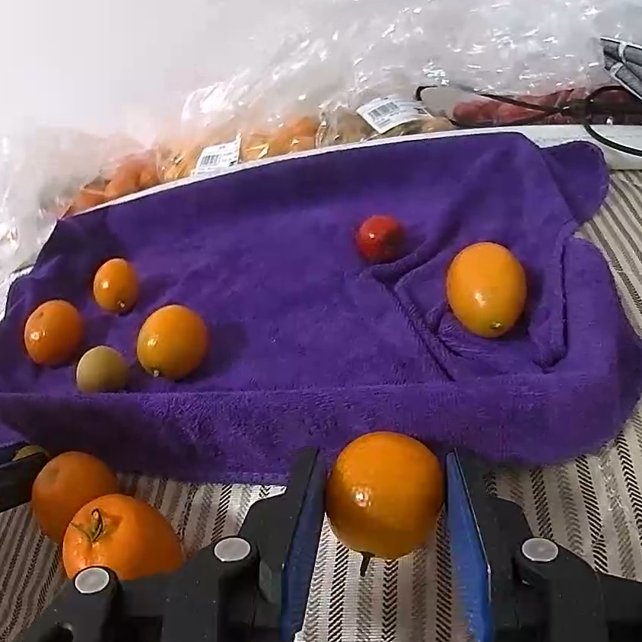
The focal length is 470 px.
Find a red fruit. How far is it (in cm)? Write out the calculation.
Pixel: (378, 237)
Edge pixels: (354, 239), (404, 239)
Apparent size = 404 - 354 = 50 px
Actual size ≈ 2.5 cm
Distance = focal length × actual size / apparent size = 470 × 2.5 / 50 = 23.5 cm
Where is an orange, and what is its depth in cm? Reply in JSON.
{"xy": [120, 533], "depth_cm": 11.5}
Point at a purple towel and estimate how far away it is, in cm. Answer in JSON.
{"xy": [328, 348], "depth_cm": 20.0}
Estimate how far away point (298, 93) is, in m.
0.38
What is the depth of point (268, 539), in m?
0.08
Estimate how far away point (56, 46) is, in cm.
36.2
